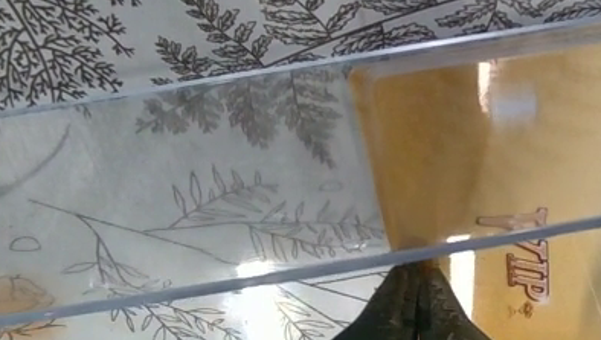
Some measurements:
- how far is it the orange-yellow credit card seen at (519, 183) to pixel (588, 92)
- Roughly 2.4 cm.
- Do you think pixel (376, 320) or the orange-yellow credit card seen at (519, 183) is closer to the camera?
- That's pixel (376, 320).
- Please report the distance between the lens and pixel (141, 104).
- It's roughly 14.0 cm from the lens.
